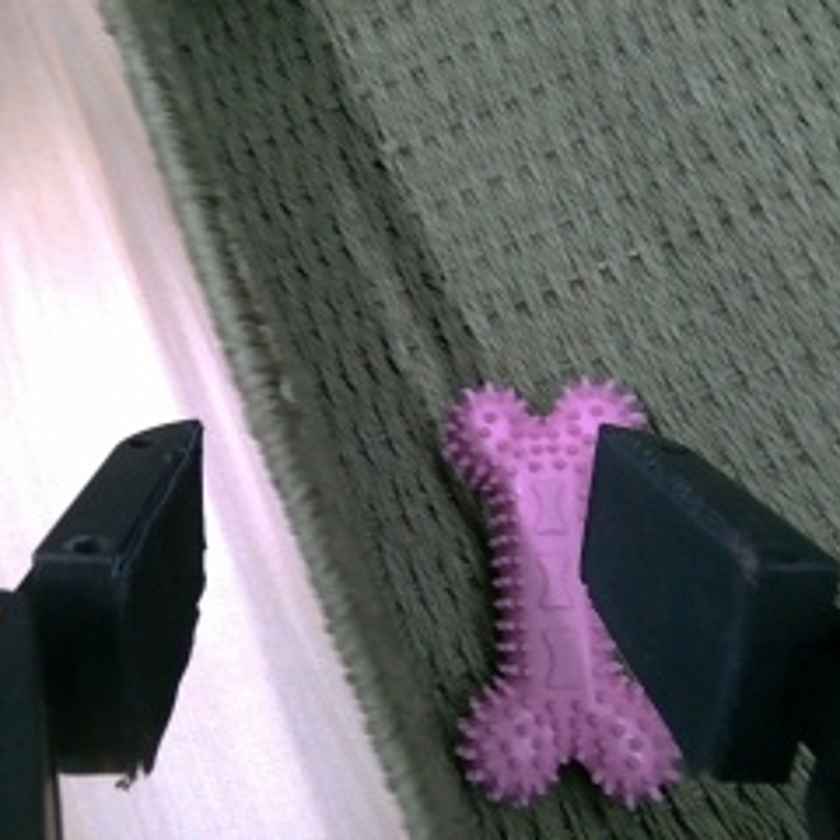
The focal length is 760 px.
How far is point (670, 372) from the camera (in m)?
0.241
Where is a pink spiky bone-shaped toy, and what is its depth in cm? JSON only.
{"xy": [547, 607], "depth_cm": 20.3}
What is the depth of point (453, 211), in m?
0.267
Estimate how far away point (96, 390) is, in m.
0.284
